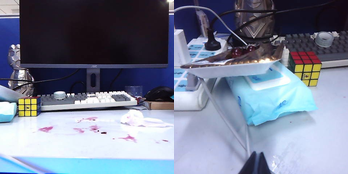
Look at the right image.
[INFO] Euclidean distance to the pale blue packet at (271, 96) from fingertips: 0.157 meters
